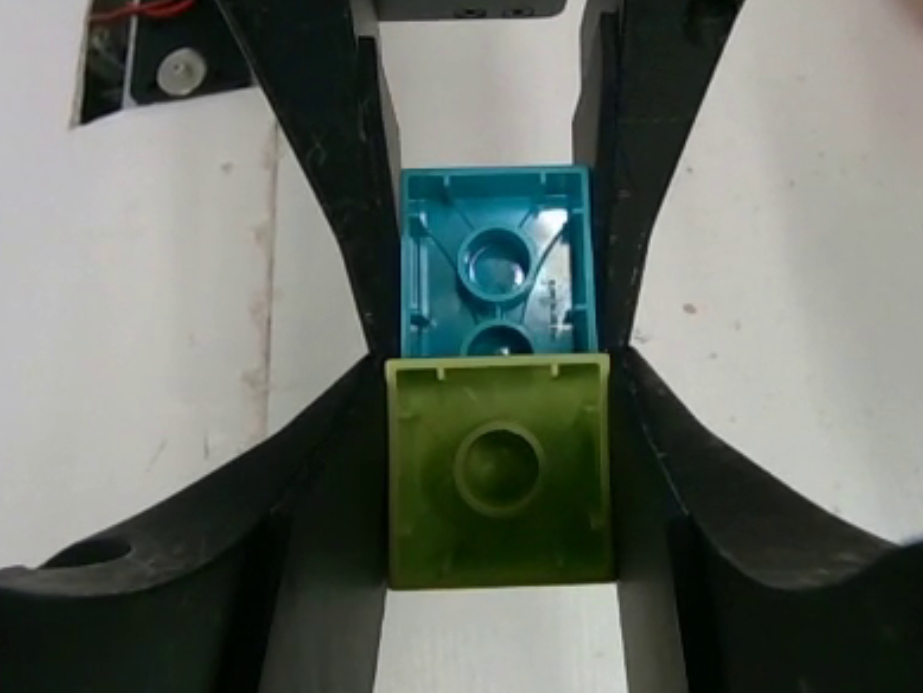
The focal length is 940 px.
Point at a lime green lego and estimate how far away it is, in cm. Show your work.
Location: (499, 440)
Edge pixels: (497, 358), (501, 586)
Apparent span = sqrt((501 - 497)^2 + (586 - 358)^2) = 228 px
True span: about 3.0 cm
Distance = focal length * true span / apparent span = 940 * 3.0 / 228 = 12.4 cm
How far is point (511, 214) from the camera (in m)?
0.151
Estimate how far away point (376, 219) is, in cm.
14.9
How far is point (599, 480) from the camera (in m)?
0.128
